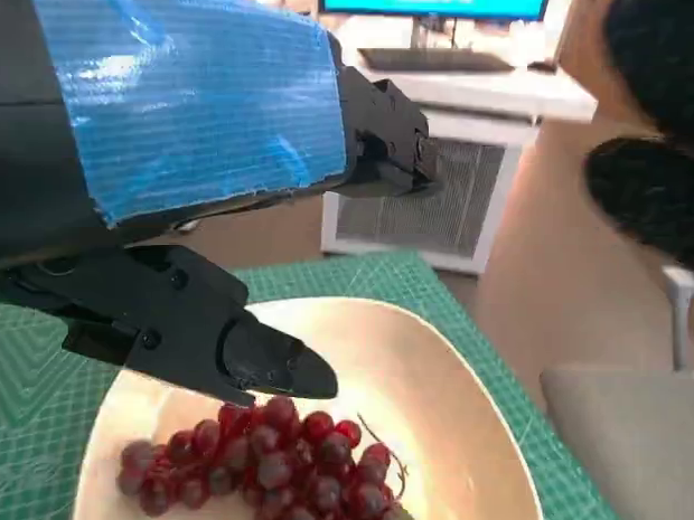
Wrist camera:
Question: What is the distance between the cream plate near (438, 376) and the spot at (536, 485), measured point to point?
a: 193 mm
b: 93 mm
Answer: b

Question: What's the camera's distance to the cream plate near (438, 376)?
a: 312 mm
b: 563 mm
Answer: a

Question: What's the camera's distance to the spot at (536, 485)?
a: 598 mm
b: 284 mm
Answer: b

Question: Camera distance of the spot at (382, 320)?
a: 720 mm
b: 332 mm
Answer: b

